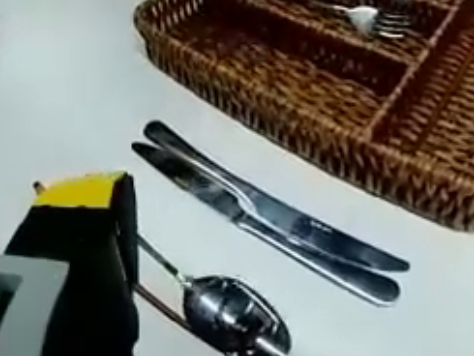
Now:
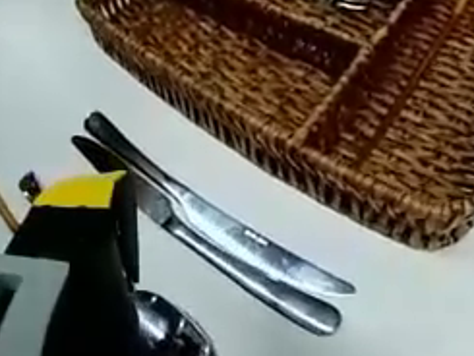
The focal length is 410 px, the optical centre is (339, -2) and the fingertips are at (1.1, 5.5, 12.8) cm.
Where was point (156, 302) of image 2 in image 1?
[227, 287]
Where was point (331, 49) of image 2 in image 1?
[378, 68]
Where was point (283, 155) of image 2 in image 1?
[350, 153]
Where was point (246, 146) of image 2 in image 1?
[311, 149]
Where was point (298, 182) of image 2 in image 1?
[358, 179]
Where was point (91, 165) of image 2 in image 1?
[152, 168]
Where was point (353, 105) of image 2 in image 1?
[400, 114]
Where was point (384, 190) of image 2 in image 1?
[440, 174]
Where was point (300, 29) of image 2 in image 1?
[353, 50]
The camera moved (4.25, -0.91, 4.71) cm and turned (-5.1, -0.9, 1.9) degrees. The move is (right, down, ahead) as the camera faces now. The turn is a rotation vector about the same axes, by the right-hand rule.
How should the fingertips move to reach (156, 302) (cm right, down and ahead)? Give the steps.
Same point in image 1: (227, 287)
Lens distortion: too large to triangulate
Depth by eye ≈ 15.8 cm
Right of the camera ≈ -9.9 cm
Down from the camera ≈ 16.4 cm
Offset = (right, down, depth) - fingertips = (-9.9, 16.4, 15.8) - (1.1, 5.5, 12.8) = (-11.0, 10.9, 3.0) cm
Would closing now pinch that exact spot? no
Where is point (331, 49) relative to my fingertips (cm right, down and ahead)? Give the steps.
Same point in image 1: (378, 68)
Lens distortion: small
With the camera's turn undone = (378, 68) rotated by (5.1, 0.9, -1.9) degrees = (386, 30)
Parallax in x = 386 - 331 = 55 px
Pixels from centre = 386 - 339 = 47 px
Depth = (focal length * move right - pixels from centre * move ahead) / parallax = (410 * 4.25 - 47 * 4.71) / 55 = (1742.5 - 221.37) / 55 = 1521.13 / 55 = 27.7 cm
Right of the camera = (x - centre x) * depth / focal length = (331 - 339) * 27.7 / 410 = -0.5 cm
Down from the camera = (y - centre y) * depth / focal length = (49 - (-2)) * 27.7 / 410 = 3.4 cm
Offset = (right, down, depth) - fingertips = (-0.5, 3.4, 27.7) - (1.1, 5.5, 12.8) = (-1.6, -2.1, 14.9) cm
Would closing now pinch that exact spot? no
